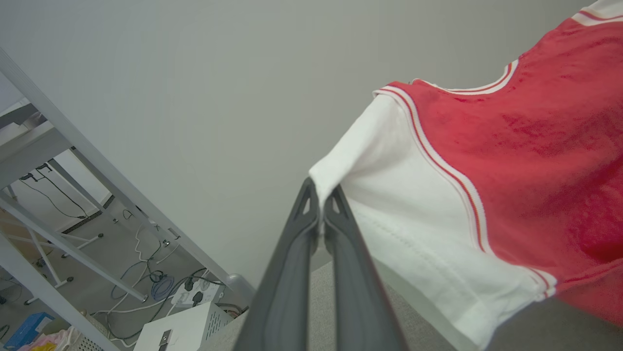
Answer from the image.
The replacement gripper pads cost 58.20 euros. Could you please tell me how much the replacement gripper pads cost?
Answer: The replacement gripper pads cost 58.20 euros.
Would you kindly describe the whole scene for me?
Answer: A gripper with two dark fingers is pinching the edge of a piece of fabric with striped trim. Behind it is a plain pale wall, and on the left there are table legs, tangled cables and some boxy equipment. The view is tilted, so the room appears at an angle.
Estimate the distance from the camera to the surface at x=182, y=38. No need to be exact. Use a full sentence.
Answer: From where the picture was taken, the surface at x=182, y=38 is about 37 cm away.
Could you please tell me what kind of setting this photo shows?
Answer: It shows an indoor room with a plain wall, cables on the floor and a table frame to one side.
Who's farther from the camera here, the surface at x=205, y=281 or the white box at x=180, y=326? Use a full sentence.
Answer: In this photo, of the surface at x=205, y=281 and the white box at x=180, y=326, the more distant one is the surface at x=205, y=281.
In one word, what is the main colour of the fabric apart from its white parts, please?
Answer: Red
